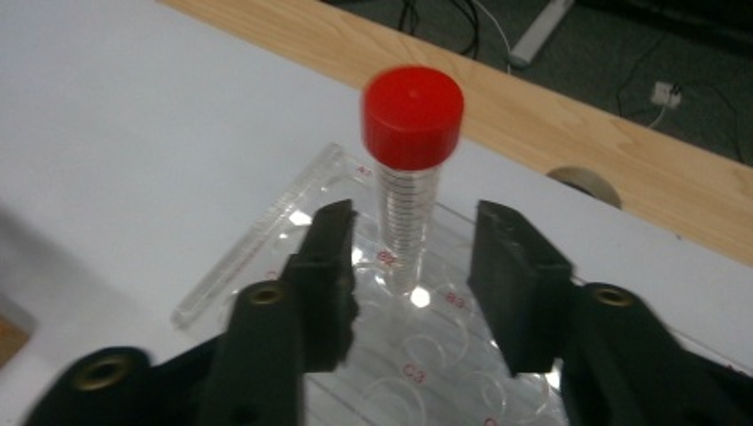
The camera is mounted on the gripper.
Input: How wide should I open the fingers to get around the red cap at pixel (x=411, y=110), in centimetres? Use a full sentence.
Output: The width across the red cap at pixel (x=411, y=110) works out to 1.9 cm.
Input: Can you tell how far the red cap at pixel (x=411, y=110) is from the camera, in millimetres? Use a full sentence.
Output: The red cap at pixel (x=411, y=110) appears at a camera distance of 75 mm.
